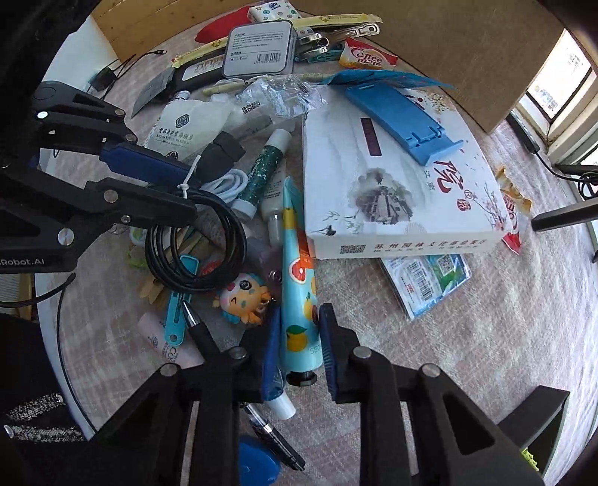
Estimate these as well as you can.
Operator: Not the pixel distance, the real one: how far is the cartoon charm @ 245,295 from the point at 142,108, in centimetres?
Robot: About 28.7 cm.
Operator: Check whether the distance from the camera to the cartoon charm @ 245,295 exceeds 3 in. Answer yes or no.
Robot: Yes
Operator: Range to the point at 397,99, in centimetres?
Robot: Maybe 11.6 cm.
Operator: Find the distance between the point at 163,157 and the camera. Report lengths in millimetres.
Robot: Maybe 106 mm.
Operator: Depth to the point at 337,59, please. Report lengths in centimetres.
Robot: Roughly 18.7 cm.
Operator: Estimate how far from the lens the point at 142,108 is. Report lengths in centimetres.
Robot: Close to 20.7 cm.
